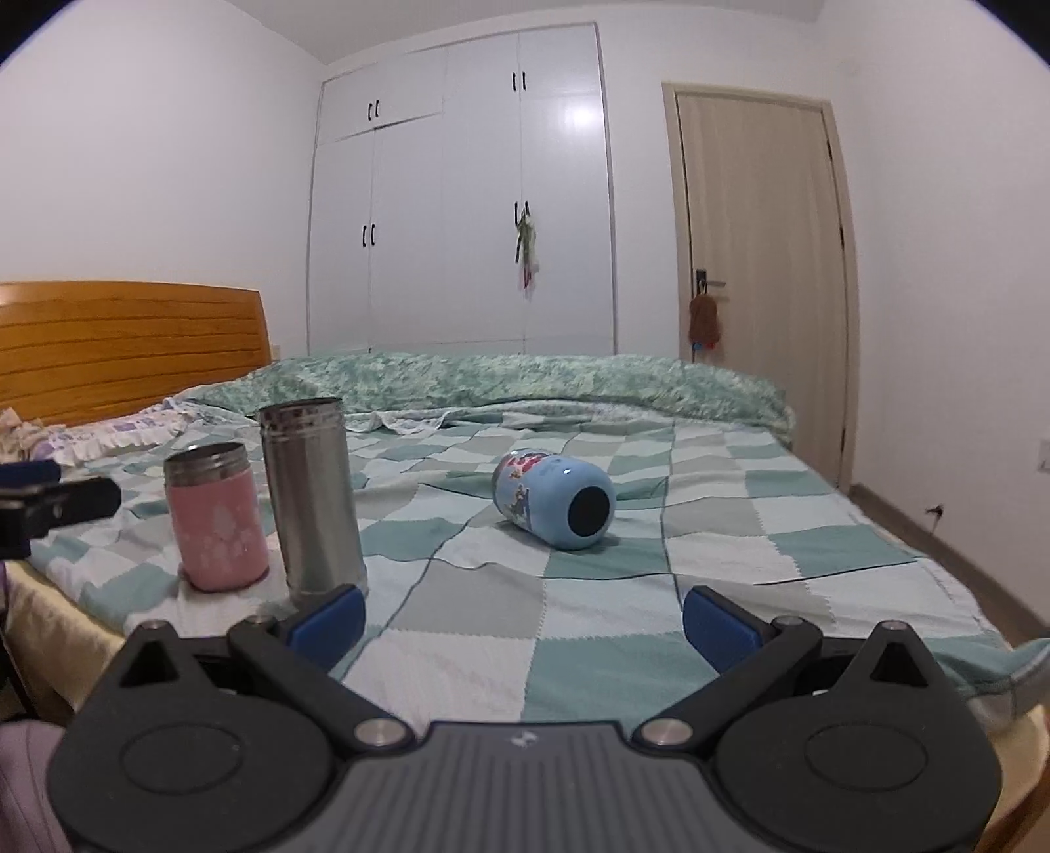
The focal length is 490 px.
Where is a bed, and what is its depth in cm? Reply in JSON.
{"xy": [590, 622], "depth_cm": 29.5}
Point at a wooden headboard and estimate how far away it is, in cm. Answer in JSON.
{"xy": [123, 341], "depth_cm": 130.3}
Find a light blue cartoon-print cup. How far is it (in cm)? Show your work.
Pixel: (556, 500)
Edge pixels: (533, 535), (572, 457)
Size in pixels = √((572 - 533)² + (535 - 457)²) = 87 px
True size ≈ 7.8 cm
Distance from the camera = focal length × true size / size in pixels = 490 × 7.8 / 87 = 43.9 cm
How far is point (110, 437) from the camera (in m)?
0.941
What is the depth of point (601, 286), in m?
2.180
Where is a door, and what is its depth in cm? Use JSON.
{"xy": [761, 262], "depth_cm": 197.7}
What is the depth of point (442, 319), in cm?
238.8
